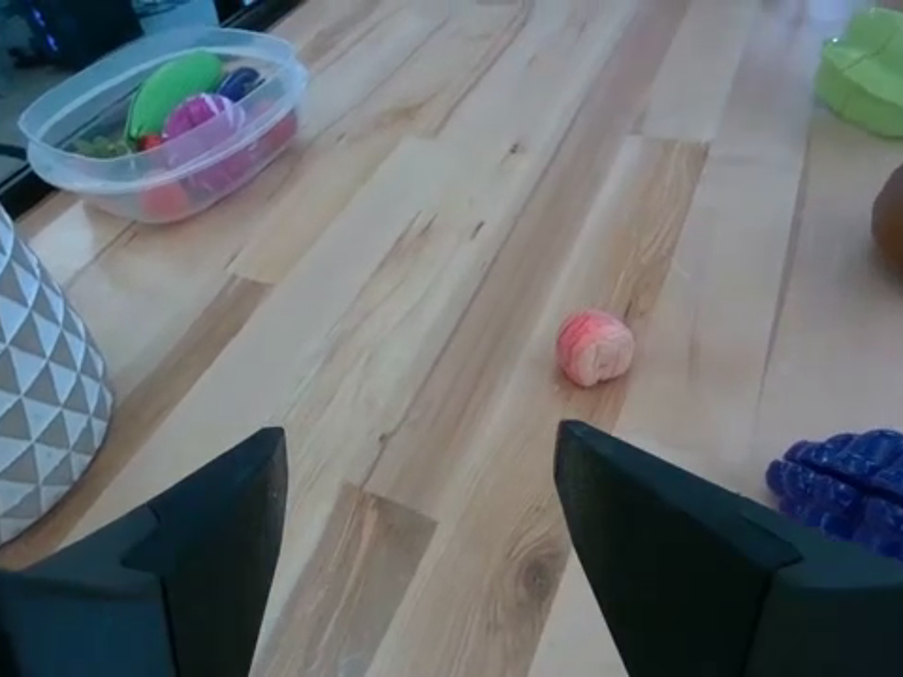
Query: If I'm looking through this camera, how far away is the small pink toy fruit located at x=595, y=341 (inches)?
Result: 8.9
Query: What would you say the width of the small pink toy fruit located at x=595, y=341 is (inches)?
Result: 1.1
